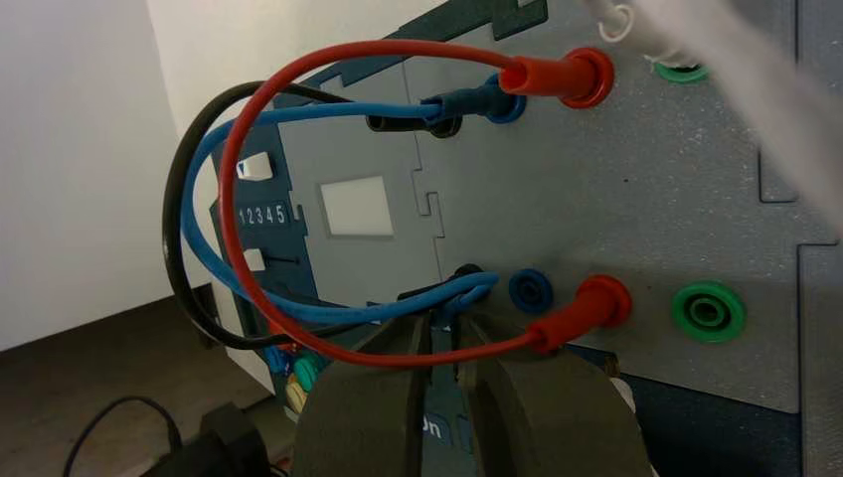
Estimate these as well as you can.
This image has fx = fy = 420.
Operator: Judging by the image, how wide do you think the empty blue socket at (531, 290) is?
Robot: 0.014 m
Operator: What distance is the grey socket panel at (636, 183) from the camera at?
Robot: 0.099 m
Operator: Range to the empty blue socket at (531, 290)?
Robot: 0.127 m
